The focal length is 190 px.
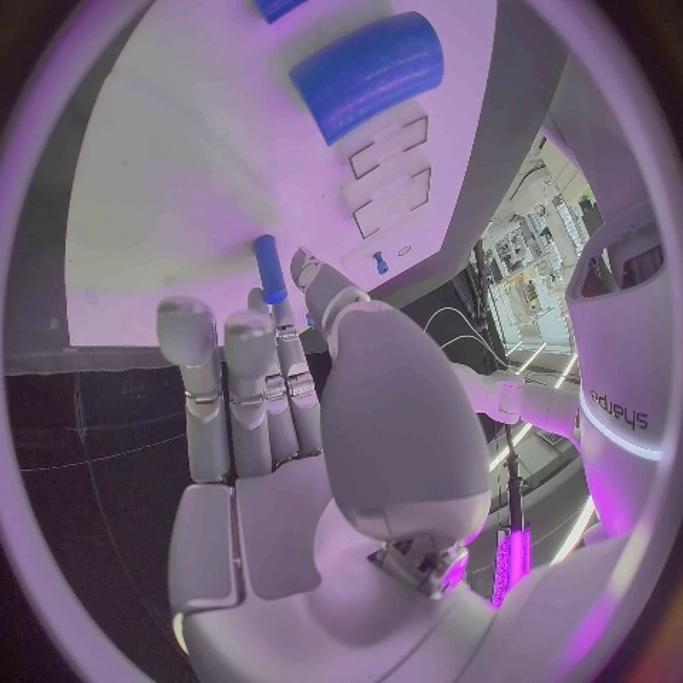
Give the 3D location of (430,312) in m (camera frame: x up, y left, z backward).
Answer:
(0.090, -0.373, -0.692)

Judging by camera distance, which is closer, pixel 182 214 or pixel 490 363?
pixel 182 214

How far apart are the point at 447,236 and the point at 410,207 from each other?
201 mm

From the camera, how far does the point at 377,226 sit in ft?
0.511

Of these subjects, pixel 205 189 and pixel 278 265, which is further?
pixel 278 265

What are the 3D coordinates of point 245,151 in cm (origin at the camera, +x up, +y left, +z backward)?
(8.0, 4.7, -7.6)

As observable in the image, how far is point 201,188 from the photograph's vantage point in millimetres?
79

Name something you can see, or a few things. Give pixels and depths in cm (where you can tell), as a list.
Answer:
- thick cylinder [369,73]
- board [171,185]
- peg [271,268]: 12.3 cm

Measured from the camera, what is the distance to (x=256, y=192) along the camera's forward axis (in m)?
0.101

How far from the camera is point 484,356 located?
630 mm

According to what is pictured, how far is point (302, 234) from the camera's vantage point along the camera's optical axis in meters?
0.154

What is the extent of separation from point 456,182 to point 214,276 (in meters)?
0.256

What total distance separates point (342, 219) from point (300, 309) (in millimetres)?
154

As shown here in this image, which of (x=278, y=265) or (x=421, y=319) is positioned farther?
(x=421, y=319)

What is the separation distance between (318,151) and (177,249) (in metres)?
0.106

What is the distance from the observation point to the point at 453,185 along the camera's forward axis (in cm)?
16.3

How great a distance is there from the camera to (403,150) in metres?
0.099

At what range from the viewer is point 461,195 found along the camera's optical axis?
0.184 metres
